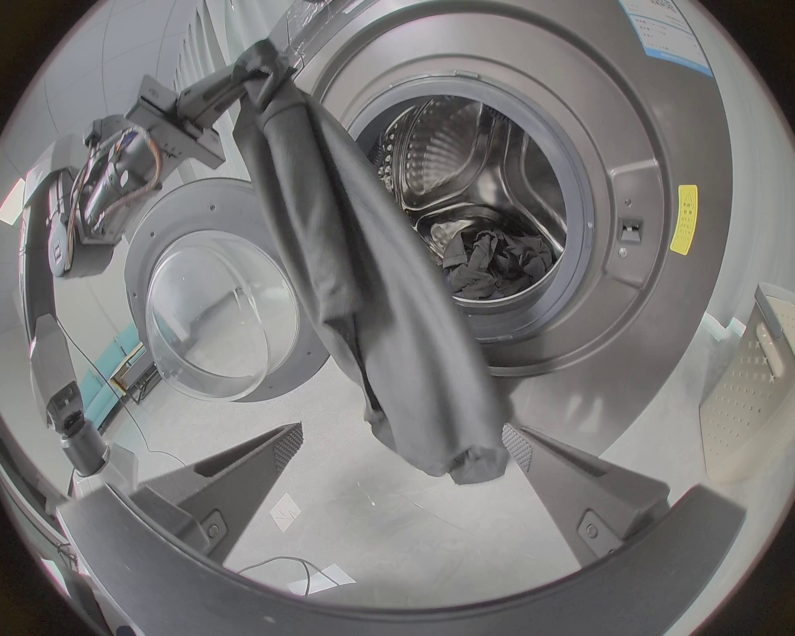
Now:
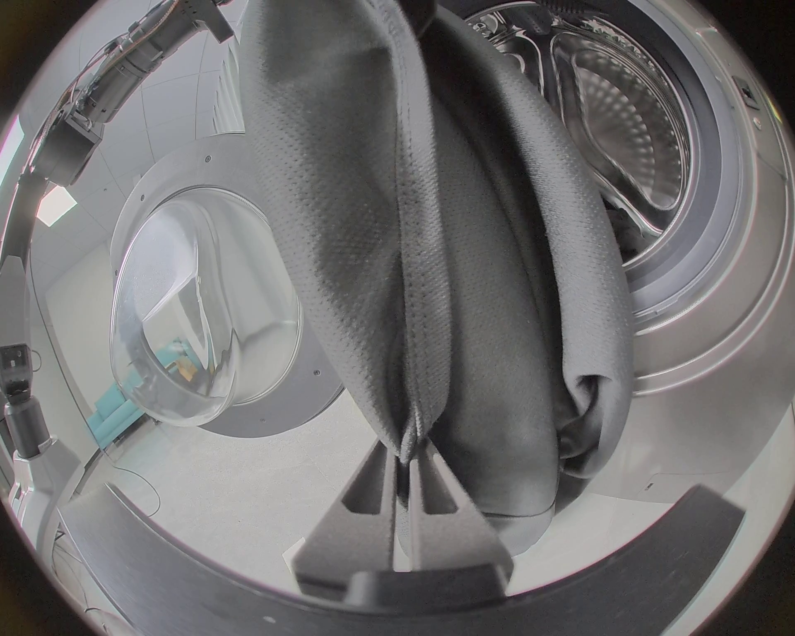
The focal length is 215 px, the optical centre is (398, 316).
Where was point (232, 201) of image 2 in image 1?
[239, 243]
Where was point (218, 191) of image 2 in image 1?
[226, 234]
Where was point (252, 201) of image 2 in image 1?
[256, 244]
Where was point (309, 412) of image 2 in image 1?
[304, 378]
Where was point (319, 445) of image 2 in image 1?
[303, 401]
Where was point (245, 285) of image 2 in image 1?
[257, 303]
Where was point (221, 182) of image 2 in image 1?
[227, 228]
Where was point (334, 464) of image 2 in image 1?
[317, 415]
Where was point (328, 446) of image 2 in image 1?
[310, 402]
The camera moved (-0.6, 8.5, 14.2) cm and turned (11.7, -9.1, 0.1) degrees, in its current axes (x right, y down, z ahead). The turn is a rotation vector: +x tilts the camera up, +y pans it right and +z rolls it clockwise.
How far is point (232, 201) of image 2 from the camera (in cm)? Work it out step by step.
Match in image 1: (239, 243)
Lens distortion: too large to triangulate
Estimated depth ≈ 19.6 cm
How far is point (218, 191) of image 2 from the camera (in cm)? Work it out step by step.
Match in image 1: (226, 234)
Lens distortion: too large to triangulate
Estimated depth ≈ 18.8 cm
